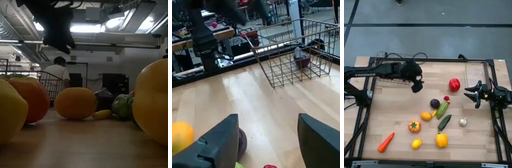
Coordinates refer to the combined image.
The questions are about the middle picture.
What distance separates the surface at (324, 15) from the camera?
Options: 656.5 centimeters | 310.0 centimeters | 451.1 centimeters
451.1 centimeters
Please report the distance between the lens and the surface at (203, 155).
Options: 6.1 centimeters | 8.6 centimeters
6.1 centimeters
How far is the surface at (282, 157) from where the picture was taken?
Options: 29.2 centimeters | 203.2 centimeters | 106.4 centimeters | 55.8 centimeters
29.2 centimeters
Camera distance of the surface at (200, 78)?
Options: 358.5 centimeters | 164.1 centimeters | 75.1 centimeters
75.1 centimeters
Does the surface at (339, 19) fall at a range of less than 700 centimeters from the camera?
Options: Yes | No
Yes
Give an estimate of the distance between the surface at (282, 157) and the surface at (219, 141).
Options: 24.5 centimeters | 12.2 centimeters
24.5 centimeters
